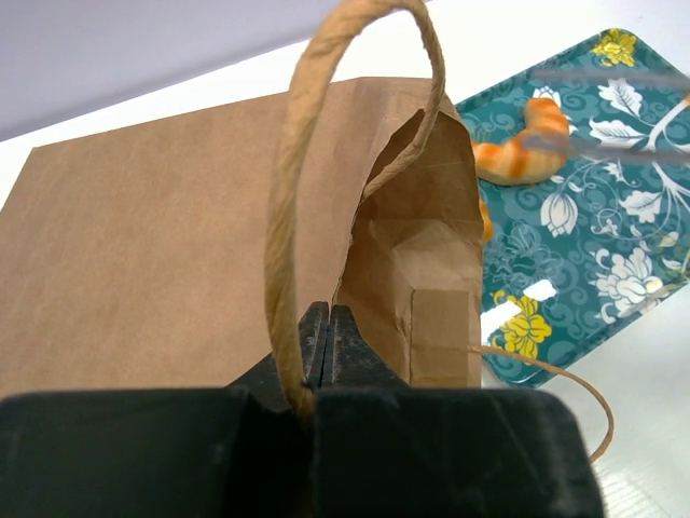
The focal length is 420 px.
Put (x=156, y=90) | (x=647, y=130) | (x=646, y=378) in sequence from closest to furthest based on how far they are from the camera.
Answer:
(x=646, y=378) → (x=647, y=130) → (x=156, y=90)

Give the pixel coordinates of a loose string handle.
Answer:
(603, 403)

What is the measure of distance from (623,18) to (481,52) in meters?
0.189

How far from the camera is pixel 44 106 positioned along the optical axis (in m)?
0.441

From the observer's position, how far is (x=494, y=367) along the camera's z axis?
0.348 metres

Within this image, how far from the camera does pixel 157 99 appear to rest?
464 mm

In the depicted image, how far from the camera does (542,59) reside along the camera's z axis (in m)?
0.482

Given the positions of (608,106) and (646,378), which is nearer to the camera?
(646,378)

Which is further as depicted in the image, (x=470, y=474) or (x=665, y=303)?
(x=665, y=303)

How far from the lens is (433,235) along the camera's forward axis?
0.286 metres

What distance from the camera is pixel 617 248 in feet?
1.274

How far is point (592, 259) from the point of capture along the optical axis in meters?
0.384

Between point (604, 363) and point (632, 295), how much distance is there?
70 mm

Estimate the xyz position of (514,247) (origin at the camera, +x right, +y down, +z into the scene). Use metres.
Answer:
(0.154, -0.016, 0.389)

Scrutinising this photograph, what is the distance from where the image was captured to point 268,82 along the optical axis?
0.473 m

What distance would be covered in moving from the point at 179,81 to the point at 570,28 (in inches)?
18.49

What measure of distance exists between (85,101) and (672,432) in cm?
63.8

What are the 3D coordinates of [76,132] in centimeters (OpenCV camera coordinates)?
(-29.2, -14.2, 44.7)
